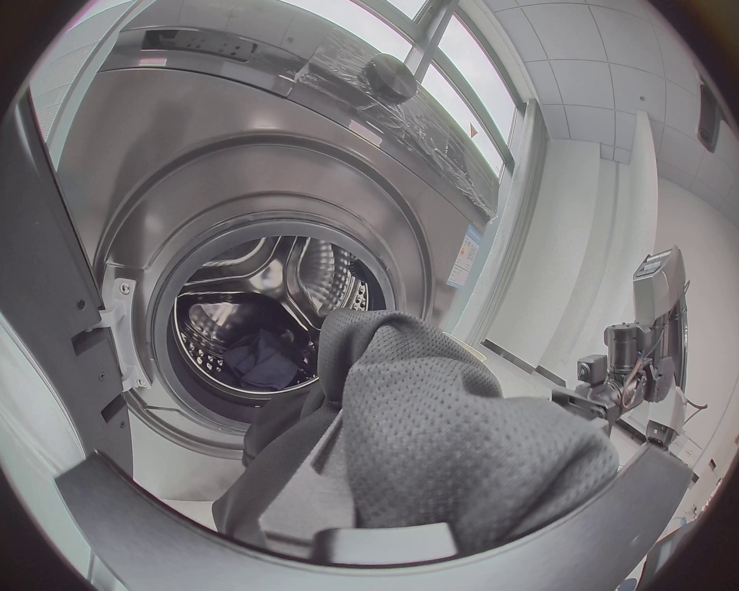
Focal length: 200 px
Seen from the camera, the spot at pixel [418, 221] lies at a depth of 24.1 centimetres.
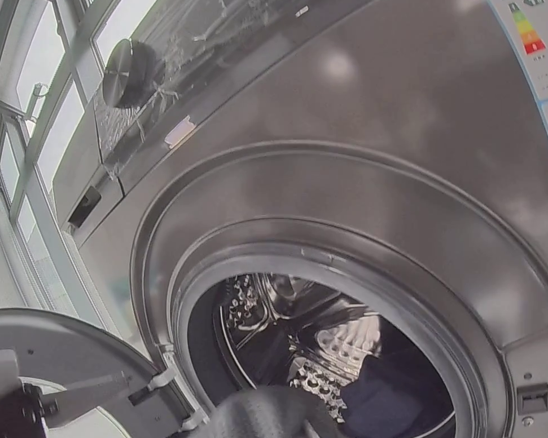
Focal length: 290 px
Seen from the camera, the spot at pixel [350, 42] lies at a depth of 13.5 centimetres.
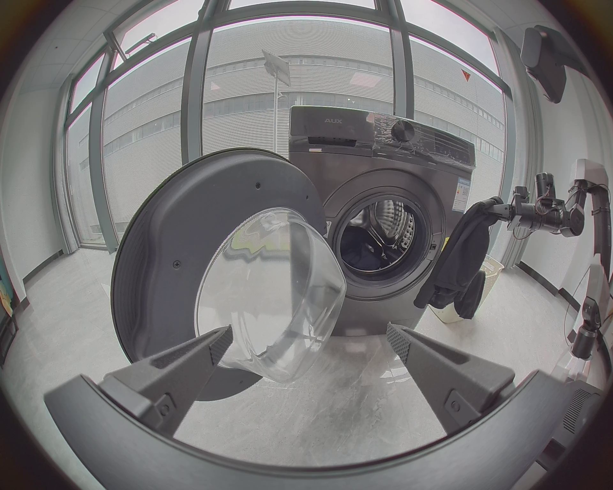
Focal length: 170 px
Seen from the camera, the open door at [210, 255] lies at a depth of 16.0 centimetres.
